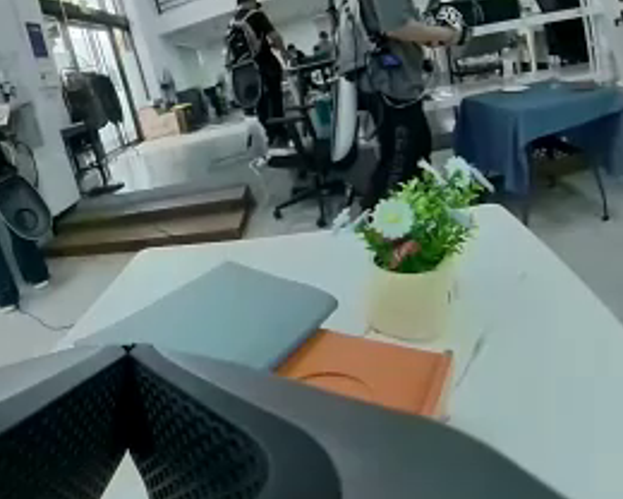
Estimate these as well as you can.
Find the depth of the spot at (125, 190). Answer: 3.34m
Estimate the extra distance from the camera to the spot at (156, 233) compared with the spot at (439, 356). Answer: 2.27m
Is the spot at (295, 332) less than 0.2m out from the lens? Answer: no
Please report the distance between the lens and the spot at (236, 214). Answer: 2.64m
From the camera's point of view, is the spot at (192, 202) more than 6m away? Answer: no
